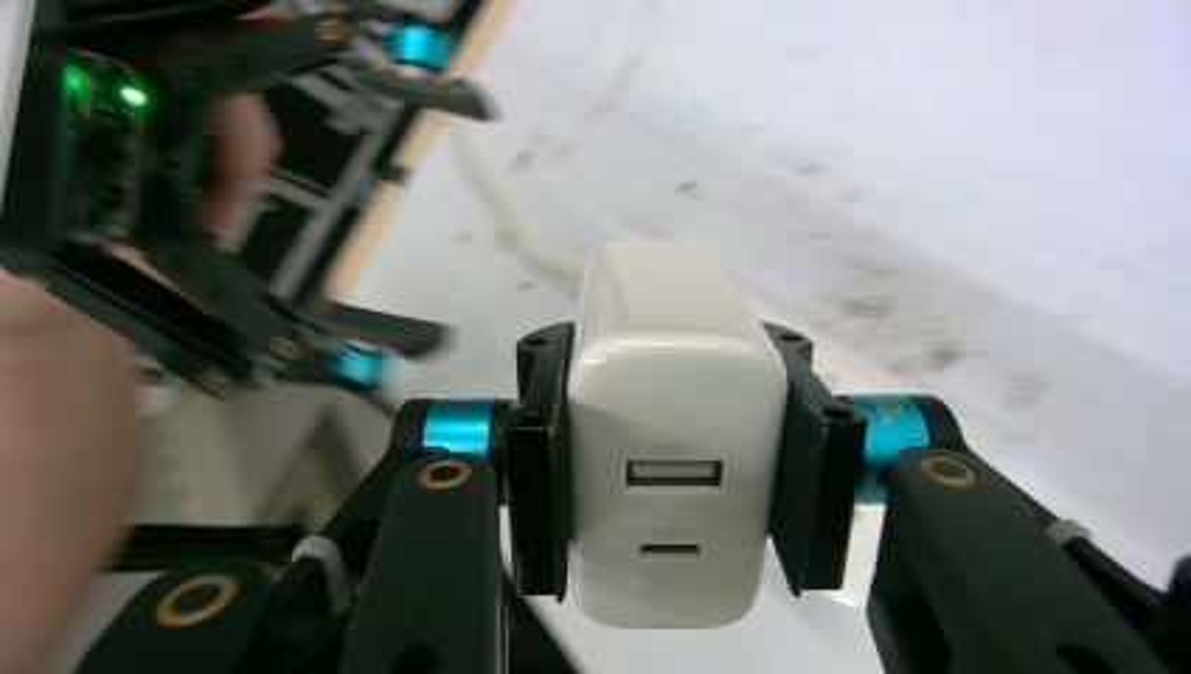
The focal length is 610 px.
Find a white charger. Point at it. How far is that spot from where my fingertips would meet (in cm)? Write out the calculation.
Where the fingertips would meet: at (642, 371), depth ≈ 11.2 cm
White charger: at (675, 386), depth ≈ 8.2 cm
Ahead = object depth - fingertip depth = 8.2 - 11.2 = -3.0 cm
Right of the fingertips ≈ 0.2 cm
Down from the fingertips ≈ 0.0 cm
Distance = sqrt(ahead^2 + right^2 + down^2) = sqrt((-3.0)^2 + 0.2^2 + 0.0^2) = 3.0 cm
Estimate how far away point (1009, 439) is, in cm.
24.1
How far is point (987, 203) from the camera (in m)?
0.270
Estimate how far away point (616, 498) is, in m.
0.088
